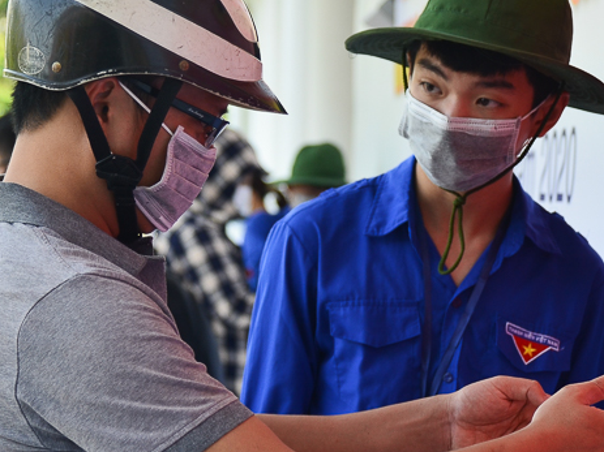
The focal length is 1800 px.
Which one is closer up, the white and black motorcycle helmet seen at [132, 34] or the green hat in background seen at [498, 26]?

the white and black motorcycle helmet

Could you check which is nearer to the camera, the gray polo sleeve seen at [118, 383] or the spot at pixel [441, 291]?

the gray polo sleeve seen at [118, 383]

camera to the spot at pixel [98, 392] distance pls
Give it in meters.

about 1.76 meters

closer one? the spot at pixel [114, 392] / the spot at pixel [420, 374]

the spot at pixel [114, 392]

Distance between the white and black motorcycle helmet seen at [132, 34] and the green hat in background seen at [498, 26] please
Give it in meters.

about 0.59 meters

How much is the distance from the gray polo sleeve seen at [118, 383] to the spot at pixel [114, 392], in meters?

about 0.01 meters

